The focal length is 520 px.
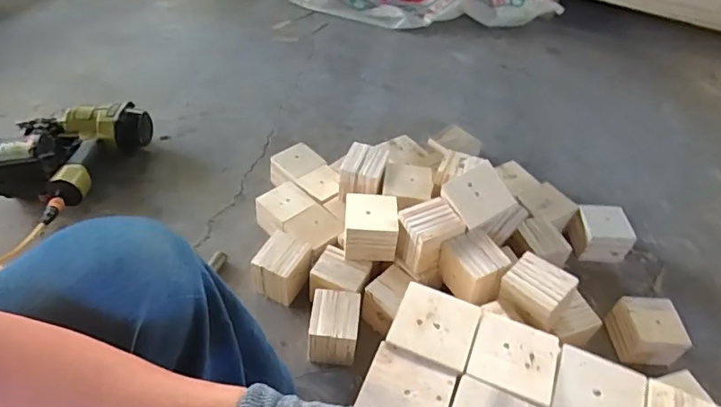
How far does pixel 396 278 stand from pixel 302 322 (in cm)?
19.3

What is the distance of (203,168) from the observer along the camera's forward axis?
3.879ft

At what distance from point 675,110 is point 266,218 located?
1373 millimetres

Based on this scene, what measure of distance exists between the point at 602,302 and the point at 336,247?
1.789 ft

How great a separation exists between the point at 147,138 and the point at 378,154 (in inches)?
23.08

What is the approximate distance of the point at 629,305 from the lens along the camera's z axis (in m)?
0.938

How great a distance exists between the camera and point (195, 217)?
1049 mm

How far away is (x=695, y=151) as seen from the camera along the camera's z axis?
4.792 ft

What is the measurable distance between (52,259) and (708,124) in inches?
69.52

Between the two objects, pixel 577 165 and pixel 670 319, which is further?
pixel 577 165

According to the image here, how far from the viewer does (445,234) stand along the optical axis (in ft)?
2.931

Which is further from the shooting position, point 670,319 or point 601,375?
point 670,319

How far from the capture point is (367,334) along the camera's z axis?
35.87 inches

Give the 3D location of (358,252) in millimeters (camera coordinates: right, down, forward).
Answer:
(-4, 87, 912)

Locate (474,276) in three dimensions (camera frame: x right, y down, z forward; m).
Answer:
(0.183, 0.117, 0.835)

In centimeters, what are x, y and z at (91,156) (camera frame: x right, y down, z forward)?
(-59.5, -10.3, 112.4)

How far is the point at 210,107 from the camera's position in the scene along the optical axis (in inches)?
52.68

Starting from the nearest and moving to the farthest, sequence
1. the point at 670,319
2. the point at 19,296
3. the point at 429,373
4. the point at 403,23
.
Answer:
the point at 19,296
the point at 429,373
the point at 670,319
the point at 403,23

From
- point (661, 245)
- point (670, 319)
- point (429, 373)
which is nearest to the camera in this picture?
point (429, 373)

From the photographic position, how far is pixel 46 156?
1067mm

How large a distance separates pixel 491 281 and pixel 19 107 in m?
1.299

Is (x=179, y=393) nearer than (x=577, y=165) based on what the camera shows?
Yes

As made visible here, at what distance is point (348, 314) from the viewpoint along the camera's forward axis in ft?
2.772
